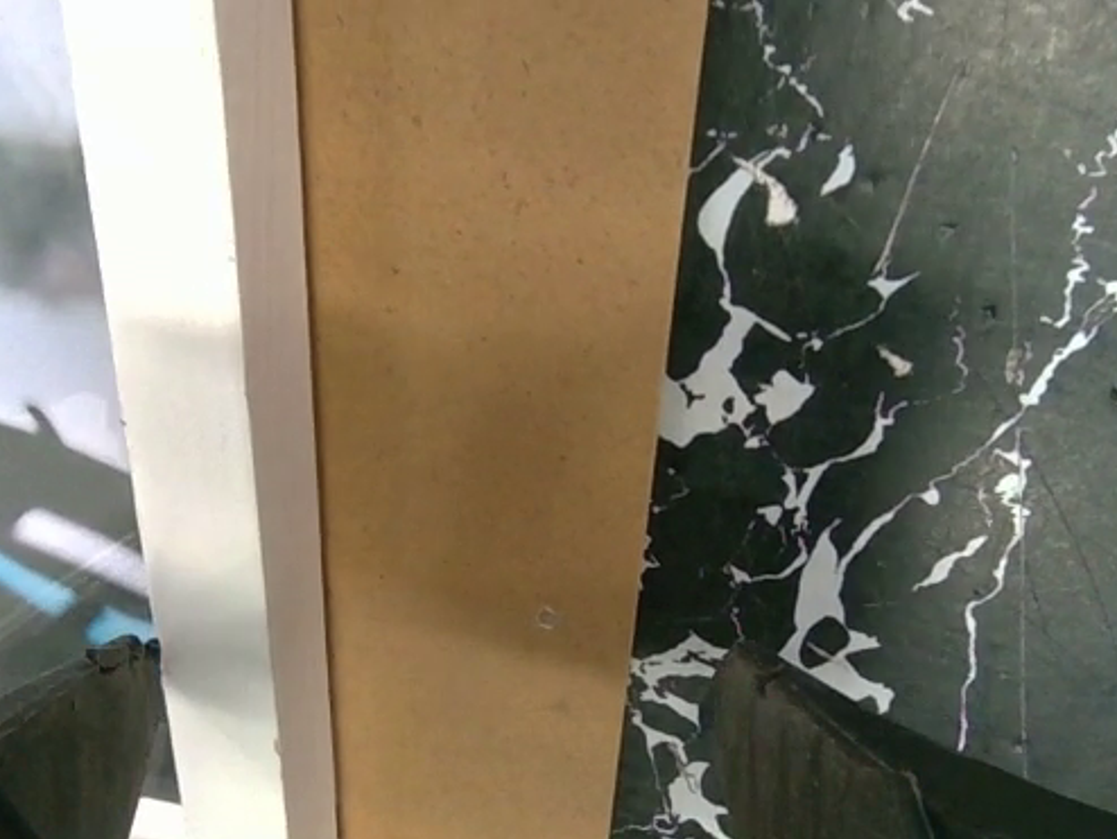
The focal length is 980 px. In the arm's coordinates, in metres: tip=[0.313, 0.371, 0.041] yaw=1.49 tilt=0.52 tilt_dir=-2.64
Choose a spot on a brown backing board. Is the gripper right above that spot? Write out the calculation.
Brown backing board: pixel (496, 105)
Spot straight below the gripper: (465, 606)
Error right in the picture ≈ 0.005 m
Error up in the picture ≈ 0.077 m
Picture right, in the arm's axes = (cos(yaw), sin(yaw)) = (cos(1.49), sin(1.49)) = (0.081, 0.997)
Picture up, in the arm's axes = (-sin(yaw), cos(yaw)) = (-0.997, 0.081)
Move = error right * picture right + error up * picture up = 0.005 * (0.081, 0.997) + 0.077 * (-0.997, 0.081) = (-0.076, 0.011) m
New position = tip + move = (0.313, 0.371) + (-0.076, 0.011) = (0.237, 0.382) m
Distance to move = sqrt((-0.076)^2 + 0.011^2) = 0.077 m
Lined up (within 0.02 m)? 0.077 >= 0.02, so no
